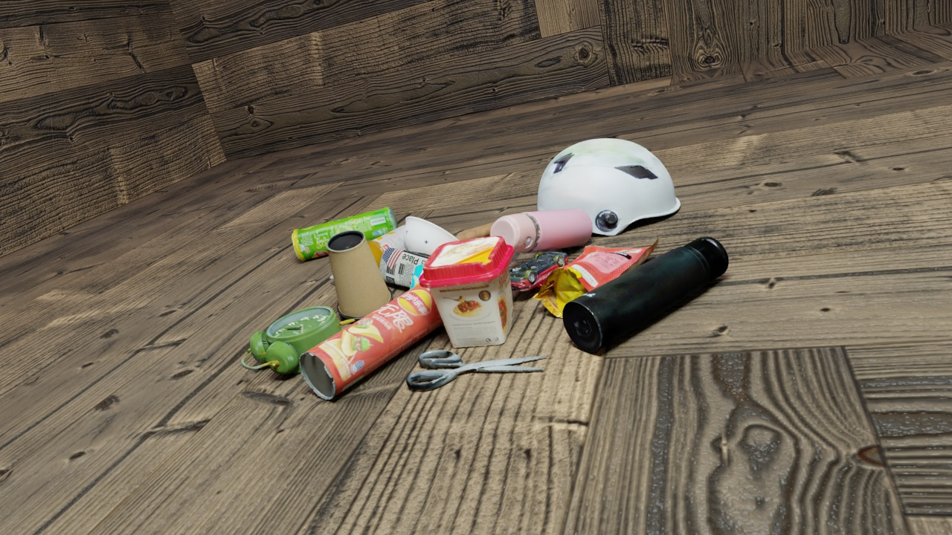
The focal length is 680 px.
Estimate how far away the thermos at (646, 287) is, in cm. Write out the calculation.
Edge pixels: (568, 336), (725, 251)
True span across the line of sight ≈ 23.0 cm
Span in pixels = √((725 − 568)² + (336 − 251)²) = 179 px
Depth = focal length × true span / span in pixels = 680 × 23.0 / 179 = 87.4 cm
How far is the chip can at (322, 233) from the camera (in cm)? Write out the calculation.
Edge pixels: (292, 246), (397, 221)
True span across the line of sight ≈ 23.1 cm
Span in pixels = √((397 − 292)² + (246 − 221)²) = 108 px
Depth = focal length × true span / span in pixels = 680 × 23.1 / 108 = 145.4 cm
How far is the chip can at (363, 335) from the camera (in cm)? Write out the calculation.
Edge pixels: (307, 383), (433, 299)
True span across the line of sight ≈ 20.6 cm
Span in pixels = √((433 − 307)² + (383 − 299)²) = 151 px
Depth = focal length × true span / span in pixels = 680 × 20.6 / 151 = 92.8 cm
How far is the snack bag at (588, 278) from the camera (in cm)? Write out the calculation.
Edge pixels: (548, 311), (656, 239)
True span across the line of sight ≈ 18.8 cm
Span in pixels = √((656 − 548)² + (311 − 239)²) = 130 px
Depth = focal length × true span / span in pixels = 680 × 18.8 / 130 = 98.3 cm
